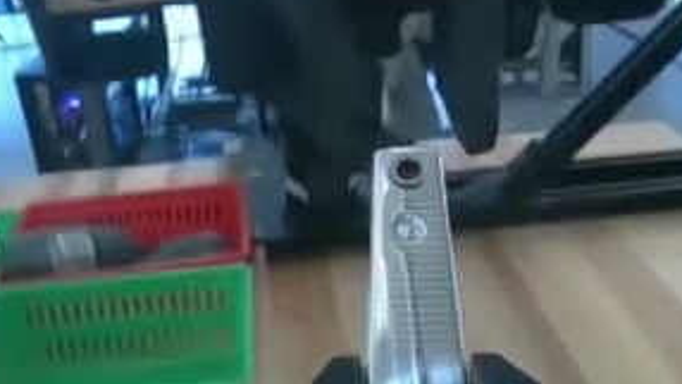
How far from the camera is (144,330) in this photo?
460 millimetres

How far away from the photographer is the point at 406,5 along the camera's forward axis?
22.4cm

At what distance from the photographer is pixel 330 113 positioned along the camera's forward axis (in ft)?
0.54

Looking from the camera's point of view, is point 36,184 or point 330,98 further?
point 36,184

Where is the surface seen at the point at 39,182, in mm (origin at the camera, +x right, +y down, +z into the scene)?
(-278, -8, 719)

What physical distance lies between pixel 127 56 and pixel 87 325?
277 millimetres

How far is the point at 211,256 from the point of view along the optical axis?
494 mm

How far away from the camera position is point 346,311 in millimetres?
507

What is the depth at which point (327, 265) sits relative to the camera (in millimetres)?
560

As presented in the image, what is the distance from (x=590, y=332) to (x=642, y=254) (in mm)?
111

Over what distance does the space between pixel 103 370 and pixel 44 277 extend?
0.07 meters

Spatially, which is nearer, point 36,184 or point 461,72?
point 461,72

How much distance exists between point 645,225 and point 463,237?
0.465 feet

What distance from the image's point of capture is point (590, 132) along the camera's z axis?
568 mm

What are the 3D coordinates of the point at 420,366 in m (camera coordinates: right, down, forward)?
(0.011, 0.023, 0.101)

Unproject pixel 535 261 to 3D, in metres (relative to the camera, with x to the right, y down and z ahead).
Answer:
(0.140, 0.050, 0.552)

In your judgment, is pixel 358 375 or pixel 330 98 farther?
pixel 330 98

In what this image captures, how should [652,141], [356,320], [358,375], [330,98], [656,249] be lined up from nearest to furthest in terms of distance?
[358,375] < [330,98] < [356,320] < [656,249] < [652,141]

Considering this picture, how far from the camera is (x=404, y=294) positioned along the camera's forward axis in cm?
10.7

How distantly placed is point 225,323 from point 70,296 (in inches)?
3.58

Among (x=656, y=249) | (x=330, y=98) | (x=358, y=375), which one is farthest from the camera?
(x=656, y=249)

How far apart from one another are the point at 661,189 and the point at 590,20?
1.377ft

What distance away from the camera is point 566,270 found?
536mm
